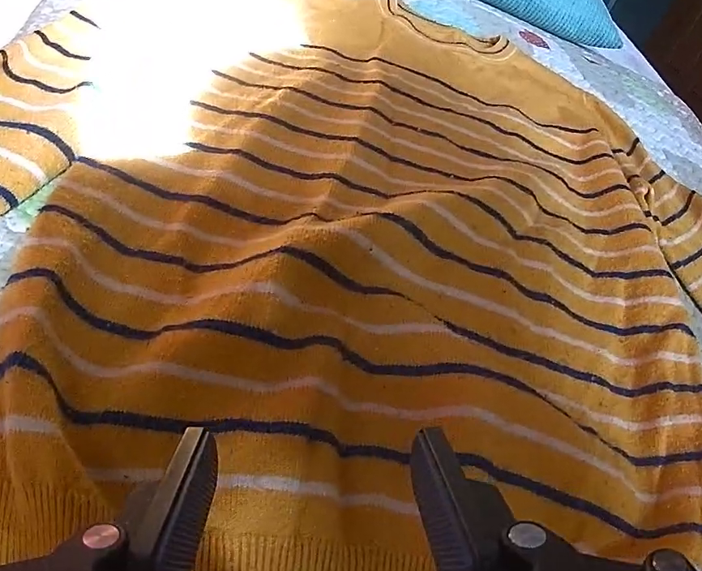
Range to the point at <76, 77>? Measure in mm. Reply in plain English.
The distance between the lens and the point at <76, 77> is 267 mm.
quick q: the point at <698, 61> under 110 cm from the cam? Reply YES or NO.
NO.
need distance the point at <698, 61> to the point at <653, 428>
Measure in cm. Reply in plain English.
The vector from the point at <698, 61> to the point at <653, 428> has a length of 300 cm.
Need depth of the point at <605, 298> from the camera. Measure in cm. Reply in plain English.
The point at <605, 298> has a depth from the camera of 28 cm.
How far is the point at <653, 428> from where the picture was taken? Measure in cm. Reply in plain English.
Relative to the camera, the point at <653, 428> sits at a depth of 22 cm.
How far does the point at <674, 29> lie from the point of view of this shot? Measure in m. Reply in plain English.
Measured from the camera, the point at <674, 29> is 2.35 m away.
